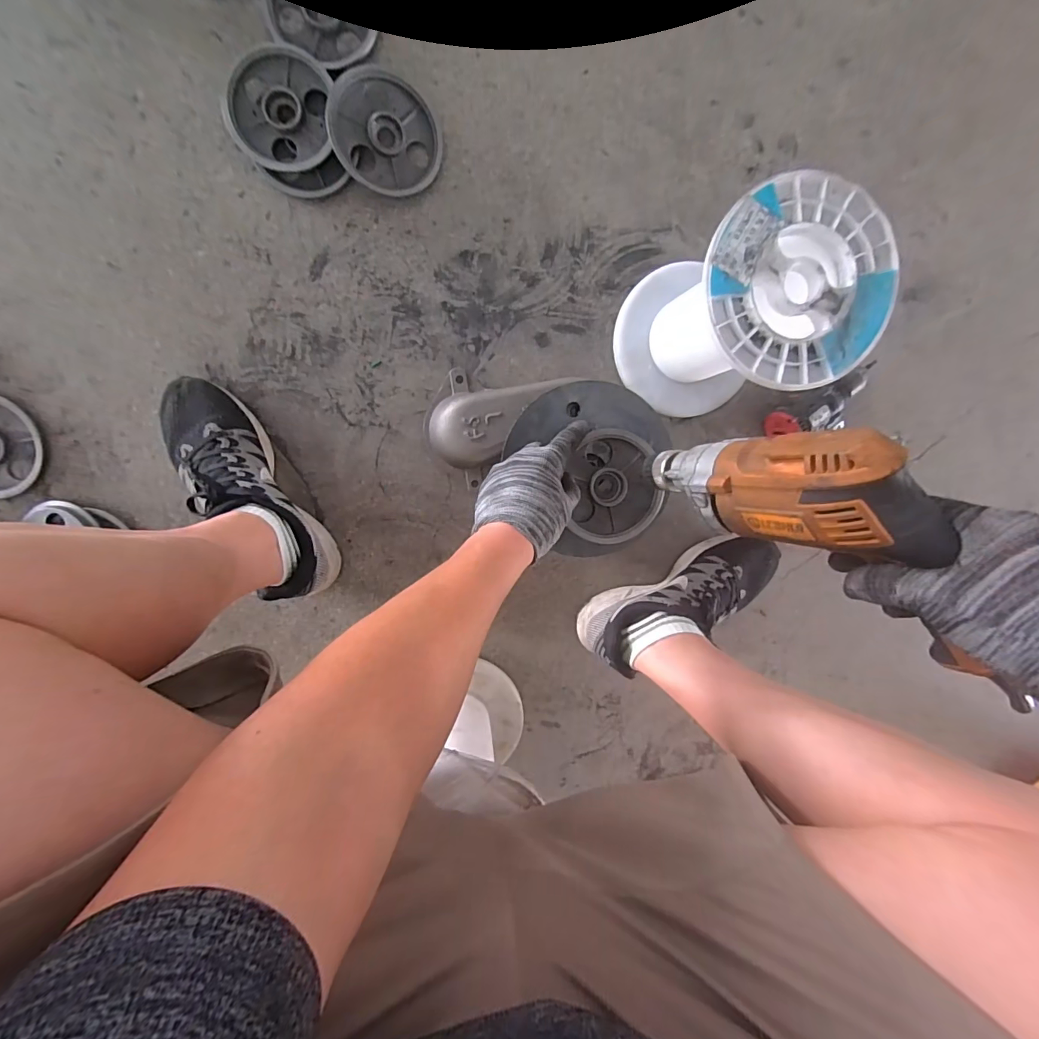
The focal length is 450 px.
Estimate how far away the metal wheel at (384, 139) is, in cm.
52.0
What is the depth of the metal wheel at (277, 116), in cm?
50.6
